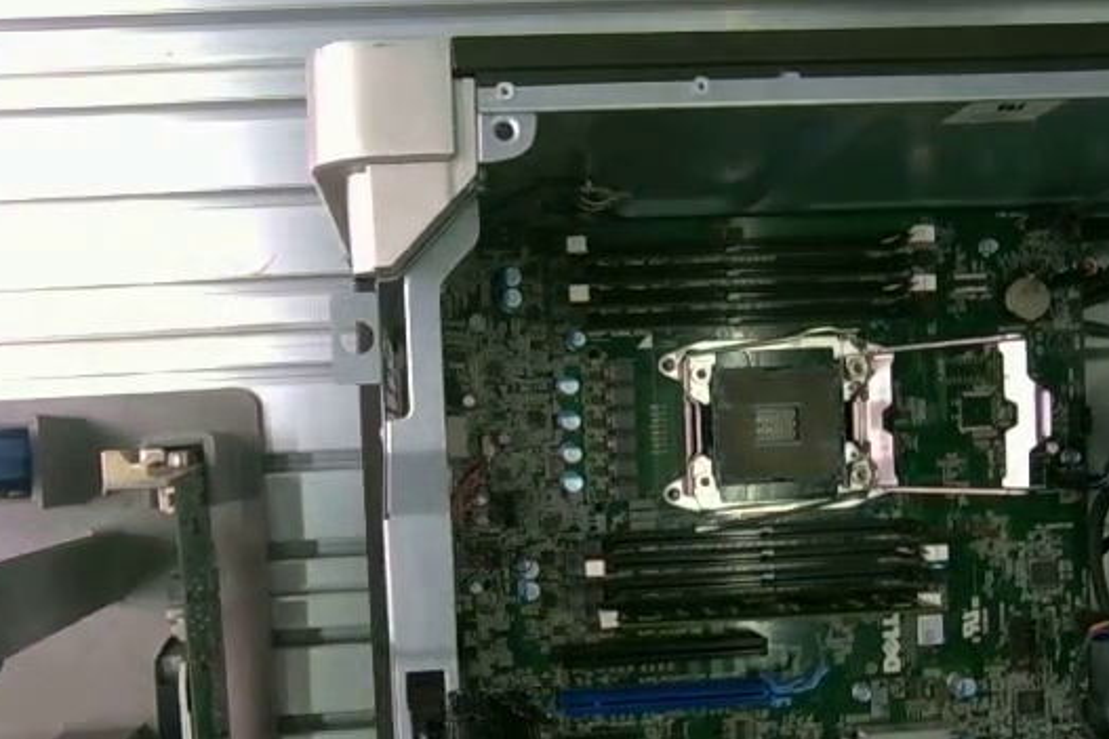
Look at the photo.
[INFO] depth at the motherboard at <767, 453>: 35.9 cm.
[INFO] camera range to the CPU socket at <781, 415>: 35.9 cm.
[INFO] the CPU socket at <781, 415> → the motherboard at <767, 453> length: 1.8 cm.
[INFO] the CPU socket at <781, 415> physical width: 8.5 cm.
